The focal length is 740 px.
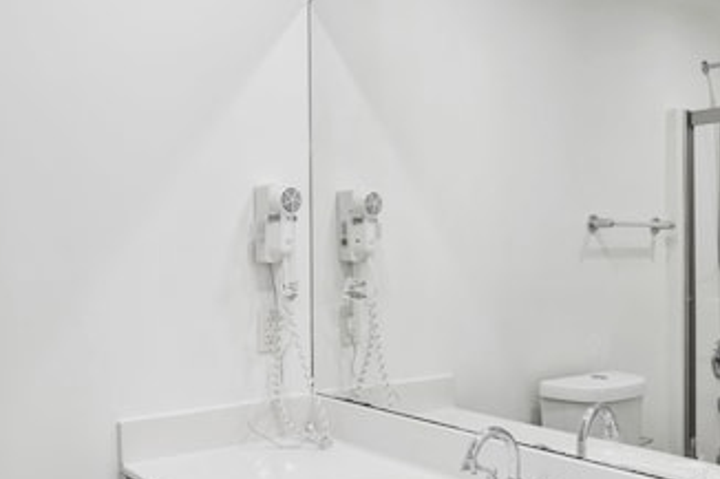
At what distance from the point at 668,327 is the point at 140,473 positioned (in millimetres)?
1125

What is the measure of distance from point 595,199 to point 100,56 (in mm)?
1121

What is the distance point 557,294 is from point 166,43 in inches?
42.2

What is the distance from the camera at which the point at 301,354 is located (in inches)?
78.3

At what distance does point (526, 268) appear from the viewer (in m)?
1.61

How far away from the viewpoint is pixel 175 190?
176 centimetres

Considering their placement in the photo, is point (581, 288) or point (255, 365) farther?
point (255, 365)

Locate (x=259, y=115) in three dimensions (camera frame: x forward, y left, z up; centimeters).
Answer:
(192, 27, 32)

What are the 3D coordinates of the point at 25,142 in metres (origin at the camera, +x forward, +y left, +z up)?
(1.54, 0.73, 0.21)

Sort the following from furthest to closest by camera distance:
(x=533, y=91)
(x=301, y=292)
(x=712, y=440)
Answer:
(x=301, y=292), (x=533, y=91), (x=712, y=440)

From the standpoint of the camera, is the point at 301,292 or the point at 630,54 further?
the point at 301,292

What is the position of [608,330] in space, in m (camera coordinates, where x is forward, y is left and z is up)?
(1.45, -0.46, -0.17)

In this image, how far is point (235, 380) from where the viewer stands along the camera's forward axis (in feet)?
6.11

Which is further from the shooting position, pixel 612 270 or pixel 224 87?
pixel 224 87

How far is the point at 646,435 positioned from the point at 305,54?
4.16 ft

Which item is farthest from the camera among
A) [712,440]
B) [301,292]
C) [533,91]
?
[301,292]

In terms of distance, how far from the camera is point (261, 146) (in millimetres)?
1926

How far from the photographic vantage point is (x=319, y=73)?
2.02m

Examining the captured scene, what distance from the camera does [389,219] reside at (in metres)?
1.91

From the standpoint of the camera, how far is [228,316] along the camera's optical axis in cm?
185

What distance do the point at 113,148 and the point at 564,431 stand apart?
115cm

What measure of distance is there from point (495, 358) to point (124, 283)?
0.86 metres

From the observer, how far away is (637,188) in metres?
1.41
